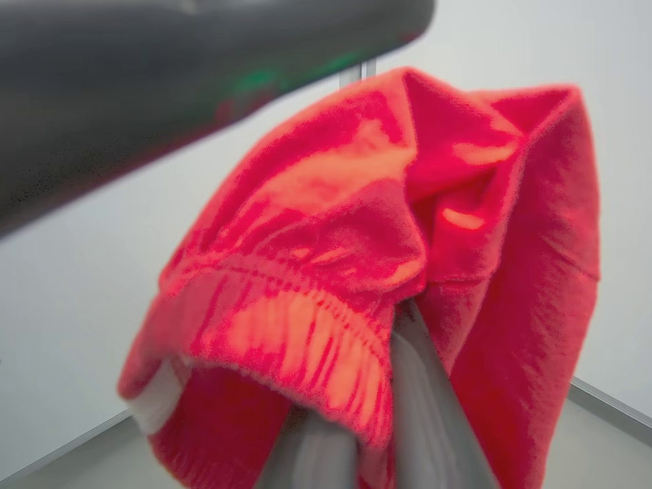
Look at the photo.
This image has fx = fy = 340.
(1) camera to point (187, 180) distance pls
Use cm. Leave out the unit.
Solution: 48.6
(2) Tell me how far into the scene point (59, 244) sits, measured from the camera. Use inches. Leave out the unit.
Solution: 16.5
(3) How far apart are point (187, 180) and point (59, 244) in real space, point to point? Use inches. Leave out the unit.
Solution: 6.5
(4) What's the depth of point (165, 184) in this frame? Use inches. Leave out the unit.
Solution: 18.5
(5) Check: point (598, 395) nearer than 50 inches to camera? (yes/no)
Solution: yes
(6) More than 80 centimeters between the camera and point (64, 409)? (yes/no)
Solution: no
